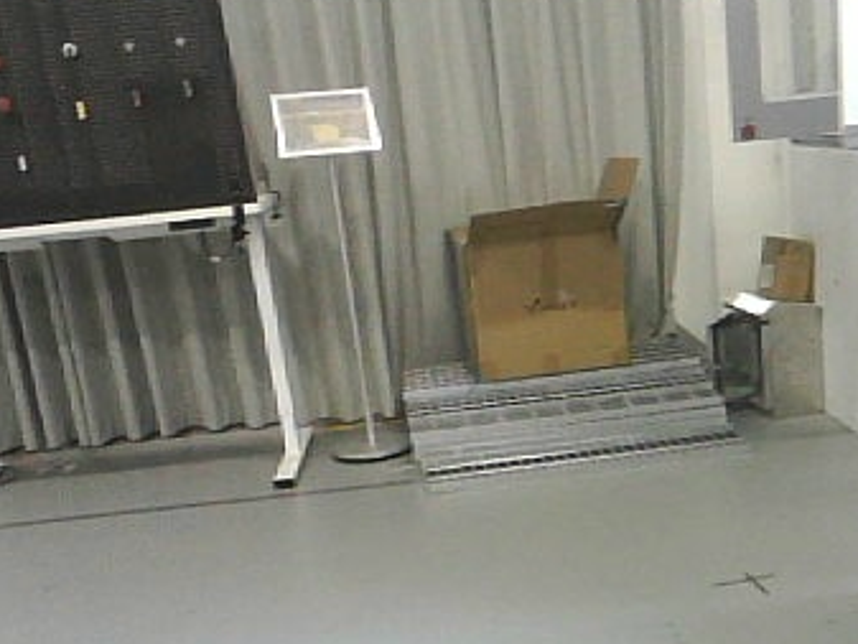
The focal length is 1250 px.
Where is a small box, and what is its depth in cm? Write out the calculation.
Location: (543, 266)
Edge pixels: (467, 268), (622, 268)
Size in the image = 622 - 467 = 155 px
Physical size ~ 48.7 cm
Distance from the camera = focal length * physical size / size in the image = 1250 * 48.7 / 155 = 392.7 cm
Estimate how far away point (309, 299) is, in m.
4.363
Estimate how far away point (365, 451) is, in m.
4.070
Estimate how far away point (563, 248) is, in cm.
389.6
